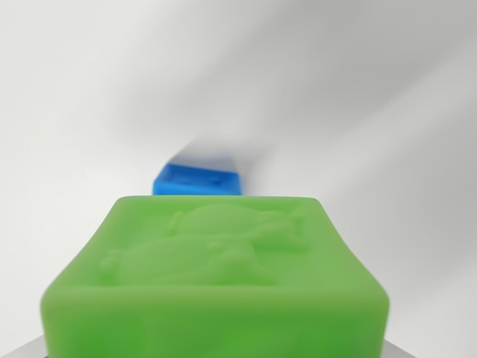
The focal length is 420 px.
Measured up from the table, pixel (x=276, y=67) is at 0in.
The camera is 11in above the table.
